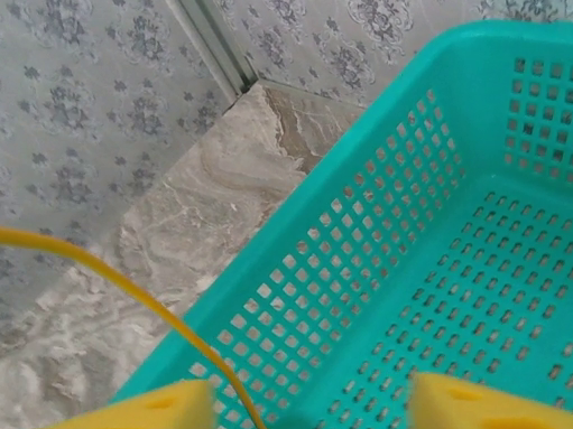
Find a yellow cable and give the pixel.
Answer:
(148, 302)

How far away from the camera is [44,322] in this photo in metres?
0.431

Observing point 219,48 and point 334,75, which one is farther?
point 219,48

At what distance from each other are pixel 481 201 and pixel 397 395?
0.149m

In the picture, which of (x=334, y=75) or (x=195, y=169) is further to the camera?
(x=195, y=169)

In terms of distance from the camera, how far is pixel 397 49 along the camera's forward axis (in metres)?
0.352

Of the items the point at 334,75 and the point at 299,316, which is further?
the point at 334,75

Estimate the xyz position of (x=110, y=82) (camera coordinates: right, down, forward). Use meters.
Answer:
(-0.192, -0.145, 0.492)

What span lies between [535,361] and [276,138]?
0.310 metres

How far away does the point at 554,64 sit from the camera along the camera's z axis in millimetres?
242

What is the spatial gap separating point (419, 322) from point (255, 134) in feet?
0.907

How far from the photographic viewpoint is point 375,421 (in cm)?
25.1

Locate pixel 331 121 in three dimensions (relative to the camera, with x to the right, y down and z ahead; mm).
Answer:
(45, -91, 434)

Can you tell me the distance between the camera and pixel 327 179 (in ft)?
0.790

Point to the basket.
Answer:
[327, 231]

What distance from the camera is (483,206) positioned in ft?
1.002

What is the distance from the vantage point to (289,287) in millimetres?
307

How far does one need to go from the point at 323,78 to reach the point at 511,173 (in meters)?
0.231

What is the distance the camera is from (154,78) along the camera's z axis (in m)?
0.522
